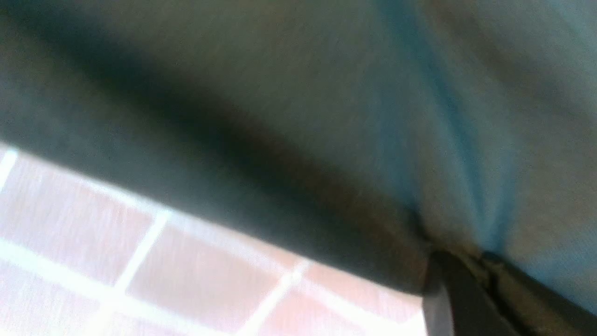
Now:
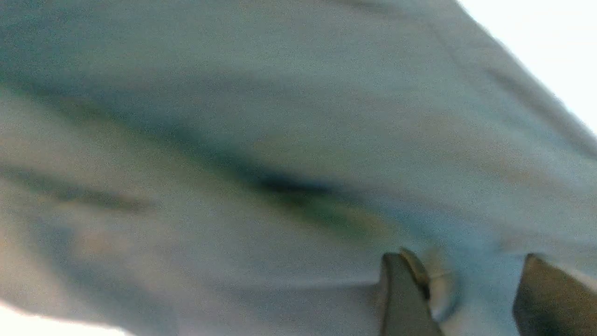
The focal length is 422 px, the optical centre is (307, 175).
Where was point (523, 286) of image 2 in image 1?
on the gripper
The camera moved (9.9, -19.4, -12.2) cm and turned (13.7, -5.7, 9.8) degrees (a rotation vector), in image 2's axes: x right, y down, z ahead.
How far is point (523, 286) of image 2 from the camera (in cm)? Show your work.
In image 1: it moves with the camera, so can't triangulate
Depth by eye: about 10.1 cm
